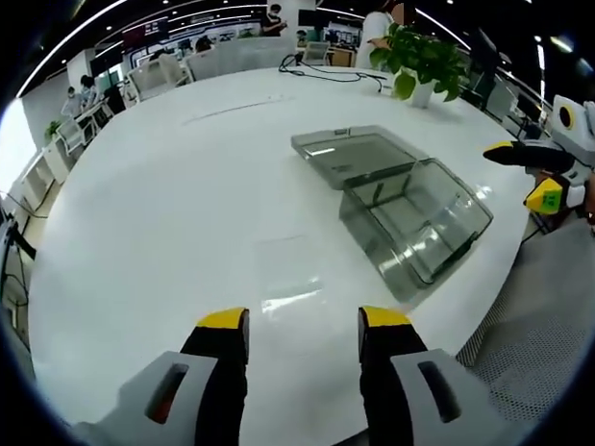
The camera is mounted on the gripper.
1. How far from the camera would you say the point at (410, 86) is, in inches? A rough figure will do.
Approx. 17 inches
2. Quick one: the point at (185, 81) or the point at (315, 120), which is farther out from the camera?
The point at (185, 81)
3. Range to the point at (324, 352), in inches? A rough figure will do.
Approx. 5 inches
4. What's the distance to the point at (414, 142) from the camera position, in inches? A rough figure will do.
Approx. 13 inches
5. Find the distance between the point at (185, 81) and the point at (159, 198). Report lengths in inches. A rough figure will do.
Approx. 80 inches
6. The point at (144, 126) or the point at (159, 198), farther from camera?
The point at (144, 126)
